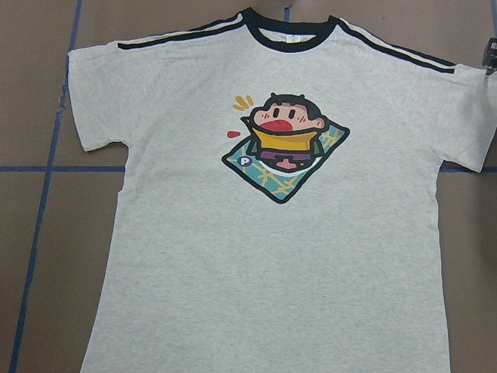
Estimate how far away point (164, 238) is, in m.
0.852
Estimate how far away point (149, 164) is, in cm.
89.0
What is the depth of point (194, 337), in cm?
79.1
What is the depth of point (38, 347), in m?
0.790
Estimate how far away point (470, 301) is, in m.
0.822
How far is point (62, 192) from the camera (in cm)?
88.2
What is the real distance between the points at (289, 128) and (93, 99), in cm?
35.2
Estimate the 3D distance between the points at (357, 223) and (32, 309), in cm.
52.3
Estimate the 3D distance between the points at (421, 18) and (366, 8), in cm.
10.9
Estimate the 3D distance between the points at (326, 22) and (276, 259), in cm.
47.8
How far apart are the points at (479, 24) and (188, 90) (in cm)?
57.2
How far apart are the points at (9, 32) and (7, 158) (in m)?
0.269
